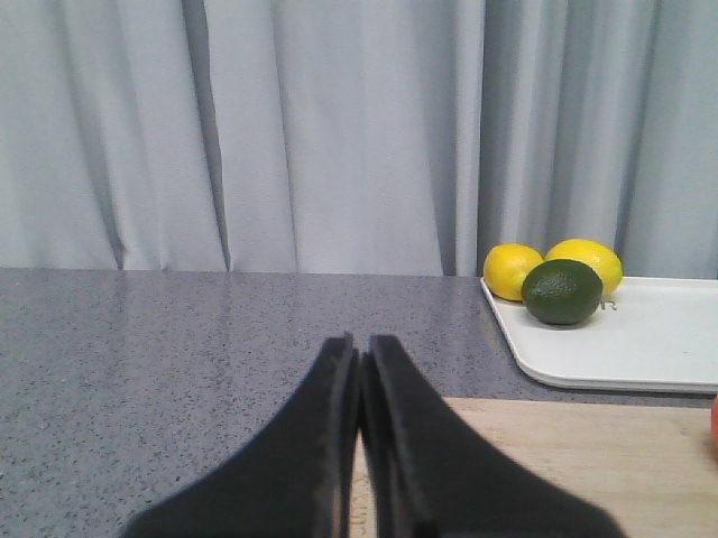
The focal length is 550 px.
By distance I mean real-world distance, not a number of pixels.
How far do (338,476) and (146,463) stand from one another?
0.319 m

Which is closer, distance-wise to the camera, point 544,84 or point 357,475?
point 357,475

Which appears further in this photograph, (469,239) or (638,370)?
(469,239)

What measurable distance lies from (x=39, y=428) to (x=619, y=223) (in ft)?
2.216

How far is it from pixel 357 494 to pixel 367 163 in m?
0.449

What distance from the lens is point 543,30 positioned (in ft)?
2.108

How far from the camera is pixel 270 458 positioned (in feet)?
0.233

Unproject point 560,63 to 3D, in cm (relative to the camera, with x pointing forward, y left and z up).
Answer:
(66.5, -24.1, 21.7)

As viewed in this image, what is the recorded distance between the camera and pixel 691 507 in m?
0.292

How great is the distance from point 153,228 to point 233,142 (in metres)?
0.156

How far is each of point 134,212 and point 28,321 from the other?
0.617ft

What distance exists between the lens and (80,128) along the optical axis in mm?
664

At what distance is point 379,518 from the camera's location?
93 millimetres

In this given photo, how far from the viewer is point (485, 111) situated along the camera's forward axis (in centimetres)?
68.0

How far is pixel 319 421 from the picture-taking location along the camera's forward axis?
0.082m

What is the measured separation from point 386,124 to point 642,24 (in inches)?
12.44

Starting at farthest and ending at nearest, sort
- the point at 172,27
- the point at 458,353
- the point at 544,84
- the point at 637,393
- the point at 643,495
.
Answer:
1. the point at 544,84
2. the point at 172,27
3. the point at 458,353
4. the point at 637,393
5. the point at 643,495

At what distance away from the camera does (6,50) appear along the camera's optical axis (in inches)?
25.14

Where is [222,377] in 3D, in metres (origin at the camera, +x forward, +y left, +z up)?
(0.451, 0.112, -0.109)

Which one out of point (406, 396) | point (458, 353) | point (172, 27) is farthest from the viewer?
point (172, 27)

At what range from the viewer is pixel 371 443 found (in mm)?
104

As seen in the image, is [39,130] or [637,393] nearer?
[637,393]

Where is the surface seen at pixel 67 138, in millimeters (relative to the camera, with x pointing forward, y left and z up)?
(666, 351, 127)
